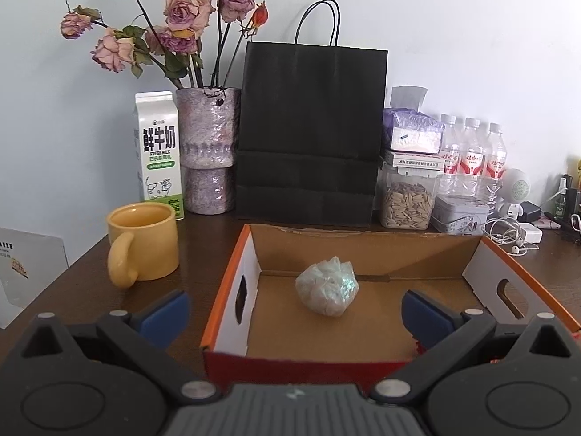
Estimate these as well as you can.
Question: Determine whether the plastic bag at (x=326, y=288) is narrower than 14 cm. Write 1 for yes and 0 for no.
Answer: 1

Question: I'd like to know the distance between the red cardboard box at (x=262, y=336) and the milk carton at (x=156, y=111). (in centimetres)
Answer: 41.0 cm

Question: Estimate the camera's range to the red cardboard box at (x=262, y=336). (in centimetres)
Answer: 31.7 cm

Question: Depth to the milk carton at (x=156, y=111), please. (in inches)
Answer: 20.2 in

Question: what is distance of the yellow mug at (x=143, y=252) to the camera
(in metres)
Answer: 0.375 m

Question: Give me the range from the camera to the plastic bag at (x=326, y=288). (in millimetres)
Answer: 340 mm

